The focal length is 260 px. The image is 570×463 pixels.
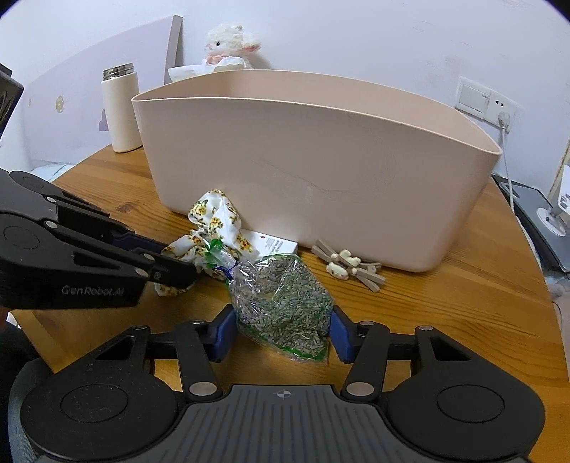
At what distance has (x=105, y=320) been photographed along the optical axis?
0.156m

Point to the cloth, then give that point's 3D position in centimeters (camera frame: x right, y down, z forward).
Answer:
(217,221), at (-4.4, -2.0, 17.9)

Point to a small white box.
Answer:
(274,246)

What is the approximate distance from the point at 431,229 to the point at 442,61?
22.56 inches

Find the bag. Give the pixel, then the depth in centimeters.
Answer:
(281, 299), 12.9 centimeters

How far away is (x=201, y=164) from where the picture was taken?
179 mm

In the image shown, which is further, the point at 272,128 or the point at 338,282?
the point at 338,282

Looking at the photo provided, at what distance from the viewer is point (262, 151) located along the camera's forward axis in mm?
155

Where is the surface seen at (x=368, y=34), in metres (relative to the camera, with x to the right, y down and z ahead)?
(0.204, -0.507, 0.445)

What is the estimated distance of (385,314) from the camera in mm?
171

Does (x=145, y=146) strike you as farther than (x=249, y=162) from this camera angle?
Yes

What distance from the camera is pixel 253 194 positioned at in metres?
0.183

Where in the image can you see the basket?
(321, 178)

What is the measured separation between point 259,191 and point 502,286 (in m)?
0.240

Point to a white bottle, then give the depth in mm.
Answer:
[120, 110], 324 mm

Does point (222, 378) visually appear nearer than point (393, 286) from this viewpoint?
Yes

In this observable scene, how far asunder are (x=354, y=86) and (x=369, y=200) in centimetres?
20.4

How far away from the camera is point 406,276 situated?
196mm

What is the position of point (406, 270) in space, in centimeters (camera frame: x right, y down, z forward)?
(9.9, 1.6, 19.3)

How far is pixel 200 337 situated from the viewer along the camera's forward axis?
0.319 ft

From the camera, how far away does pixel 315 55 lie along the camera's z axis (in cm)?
52.7

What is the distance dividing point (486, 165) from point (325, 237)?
4.79 inches
